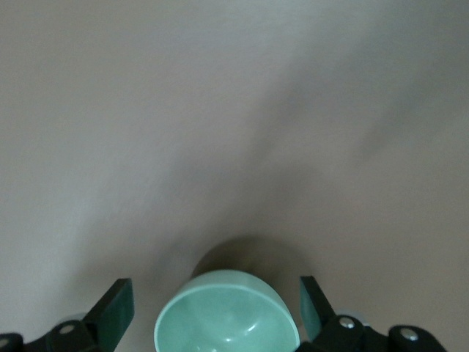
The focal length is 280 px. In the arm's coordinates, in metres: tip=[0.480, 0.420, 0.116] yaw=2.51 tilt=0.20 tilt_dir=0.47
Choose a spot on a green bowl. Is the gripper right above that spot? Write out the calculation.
Green bowl: at (225, 311)
Going straight down, the gripper lands at: (235, 202)
Offset right in the image ≈ -0.009 m
Offset up in the image ≈ -0.106 m
Image right, in the arm's axes = (cos(yaw), sin(yaw)) = (cos(2.51), sin(2.51)) = (-0.807, 0.590)
Image up, in the arm's axes = (-sin(yaw), cos(yaw)) = (-0.590, -0.807)
Move = offset right × image right + offset up × image up = -0.009 × (-0.807, 0.590) + (-0.106) × (-0.590, -0.807) = (0.070, 0.080) m
Target = tip + move = (0.480, 0.420) + (0.070, 0.080) = (0.550, 0.500) m
Length of the move = √(0.070² + 0.080²) = 0.106 m
Lined up (within 0.02 m)? 0.106 ≥ 0.02, so no
